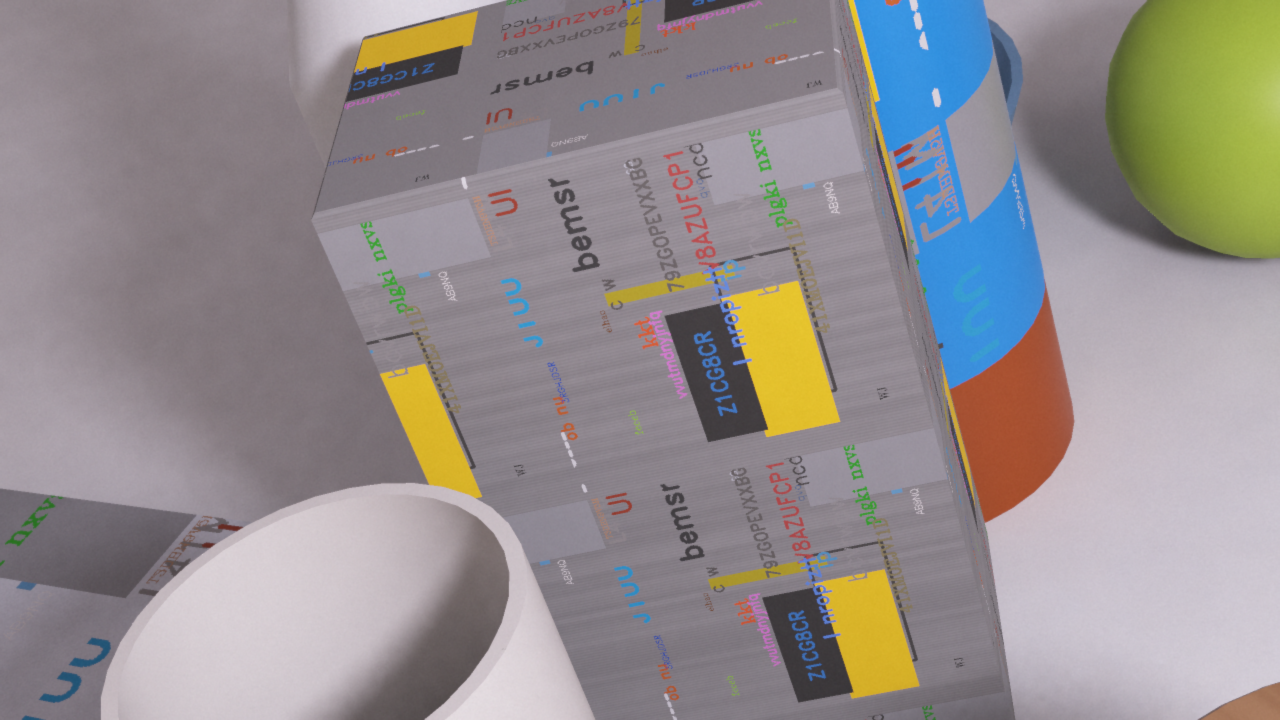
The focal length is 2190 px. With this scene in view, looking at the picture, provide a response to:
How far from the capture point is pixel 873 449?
0.403 meters

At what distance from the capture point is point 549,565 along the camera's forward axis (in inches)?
16.60

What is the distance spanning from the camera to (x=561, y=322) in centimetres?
38.8

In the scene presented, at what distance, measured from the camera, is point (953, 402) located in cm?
48.4

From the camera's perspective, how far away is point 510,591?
35.5 centimetres

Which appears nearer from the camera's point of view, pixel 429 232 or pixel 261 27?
pixel 429 232

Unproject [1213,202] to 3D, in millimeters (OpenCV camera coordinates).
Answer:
(136, -37, 521)

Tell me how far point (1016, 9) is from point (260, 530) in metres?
0.384

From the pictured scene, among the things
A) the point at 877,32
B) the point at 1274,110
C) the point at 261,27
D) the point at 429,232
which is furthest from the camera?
the point at 261,27

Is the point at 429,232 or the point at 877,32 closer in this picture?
the point at 429,232

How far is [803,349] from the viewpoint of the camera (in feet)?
1.279

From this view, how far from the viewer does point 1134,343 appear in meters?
0.541

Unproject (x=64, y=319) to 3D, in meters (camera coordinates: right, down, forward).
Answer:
(-0.187, -0.013, 0.710)

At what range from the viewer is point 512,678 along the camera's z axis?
0.346 meters

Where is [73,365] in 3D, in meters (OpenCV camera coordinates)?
(-0.177, 0.002, 0.684)

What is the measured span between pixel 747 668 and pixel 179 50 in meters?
0.502

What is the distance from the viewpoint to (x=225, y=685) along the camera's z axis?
15.51 inches

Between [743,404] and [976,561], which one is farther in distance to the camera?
[976,561]

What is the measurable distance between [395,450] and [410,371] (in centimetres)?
20.4

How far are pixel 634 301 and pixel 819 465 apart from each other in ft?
0.163

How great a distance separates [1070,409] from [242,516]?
0.224 m

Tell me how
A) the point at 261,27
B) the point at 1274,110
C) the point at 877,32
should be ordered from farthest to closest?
1. the point at 261,27
2. the point at 1274,110
3. the point at 877,32

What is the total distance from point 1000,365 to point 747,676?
9.8 cm
